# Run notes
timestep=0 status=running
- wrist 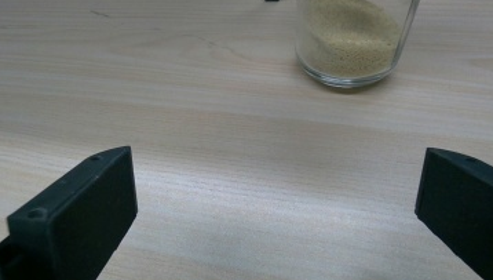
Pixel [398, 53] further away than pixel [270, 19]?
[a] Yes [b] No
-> b
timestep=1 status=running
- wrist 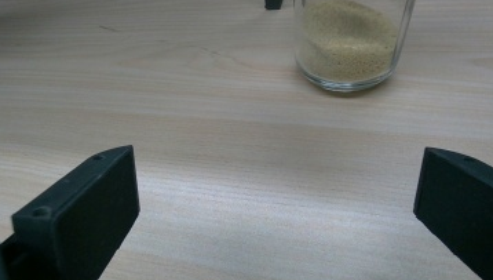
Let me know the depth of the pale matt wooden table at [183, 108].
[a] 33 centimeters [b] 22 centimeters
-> b
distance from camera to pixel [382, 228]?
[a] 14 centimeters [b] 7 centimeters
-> a
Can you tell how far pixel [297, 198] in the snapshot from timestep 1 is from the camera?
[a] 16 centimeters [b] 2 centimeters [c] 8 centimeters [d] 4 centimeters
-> a
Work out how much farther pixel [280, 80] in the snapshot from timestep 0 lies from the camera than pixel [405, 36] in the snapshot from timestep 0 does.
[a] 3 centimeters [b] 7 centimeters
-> a
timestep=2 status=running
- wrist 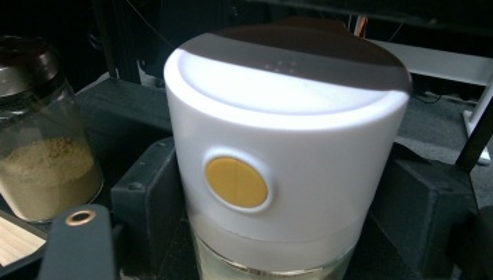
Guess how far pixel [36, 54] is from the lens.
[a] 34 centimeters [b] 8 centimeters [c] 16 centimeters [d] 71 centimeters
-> c
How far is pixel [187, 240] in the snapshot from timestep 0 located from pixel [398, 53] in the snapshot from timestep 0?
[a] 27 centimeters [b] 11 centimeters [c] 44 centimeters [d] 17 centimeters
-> d
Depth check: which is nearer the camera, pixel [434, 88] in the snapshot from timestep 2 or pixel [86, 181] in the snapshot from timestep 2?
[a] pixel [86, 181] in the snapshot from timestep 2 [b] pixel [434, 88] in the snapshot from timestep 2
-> a
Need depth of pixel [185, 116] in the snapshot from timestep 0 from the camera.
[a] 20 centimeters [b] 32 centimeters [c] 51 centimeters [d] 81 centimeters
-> a
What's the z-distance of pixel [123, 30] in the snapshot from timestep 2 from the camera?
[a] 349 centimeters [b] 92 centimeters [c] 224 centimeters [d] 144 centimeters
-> d
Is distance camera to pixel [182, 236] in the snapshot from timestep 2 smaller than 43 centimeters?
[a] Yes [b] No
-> a
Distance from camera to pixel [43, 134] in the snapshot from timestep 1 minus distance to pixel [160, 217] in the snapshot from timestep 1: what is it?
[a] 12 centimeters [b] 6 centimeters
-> b
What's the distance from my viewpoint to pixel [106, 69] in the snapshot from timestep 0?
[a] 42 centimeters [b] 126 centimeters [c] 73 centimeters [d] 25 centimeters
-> d
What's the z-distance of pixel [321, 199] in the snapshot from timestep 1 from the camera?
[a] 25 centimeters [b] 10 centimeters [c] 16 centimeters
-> c
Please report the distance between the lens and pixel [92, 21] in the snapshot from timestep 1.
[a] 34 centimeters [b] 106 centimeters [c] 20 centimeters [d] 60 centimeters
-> a
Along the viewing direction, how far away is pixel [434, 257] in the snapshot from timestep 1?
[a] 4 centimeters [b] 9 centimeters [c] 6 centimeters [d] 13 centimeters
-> d
